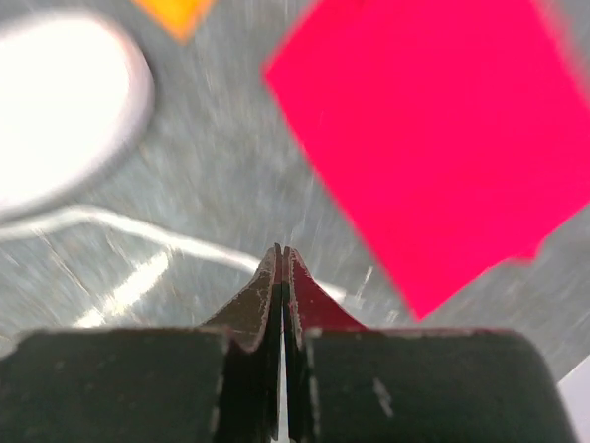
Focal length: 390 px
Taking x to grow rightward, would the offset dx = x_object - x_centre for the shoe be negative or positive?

negative

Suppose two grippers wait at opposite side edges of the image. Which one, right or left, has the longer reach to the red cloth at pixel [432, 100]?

left

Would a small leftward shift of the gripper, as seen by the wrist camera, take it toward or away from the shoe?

toward

